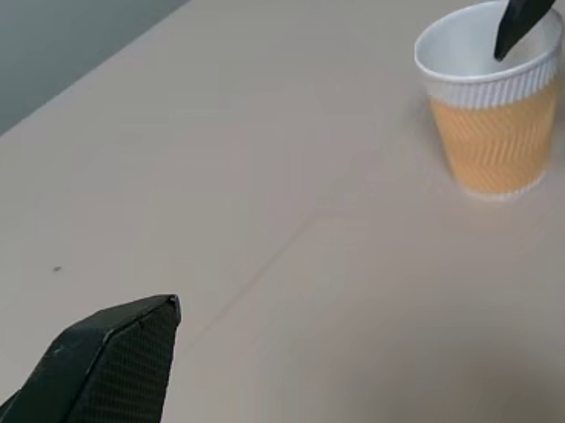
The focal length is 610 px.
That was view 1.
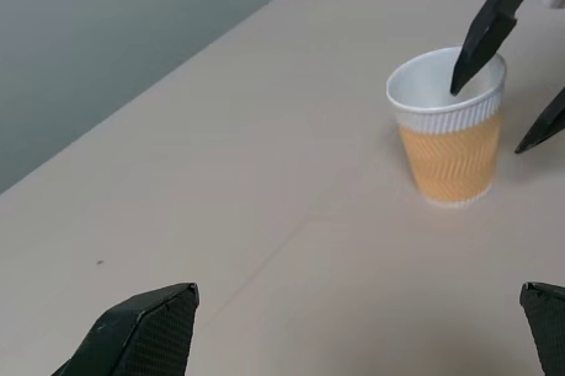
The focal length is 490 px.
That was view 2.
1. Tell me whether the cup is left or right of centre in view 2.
Right.
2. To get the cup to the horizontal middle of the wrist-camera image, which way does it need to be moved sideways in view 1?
Left.
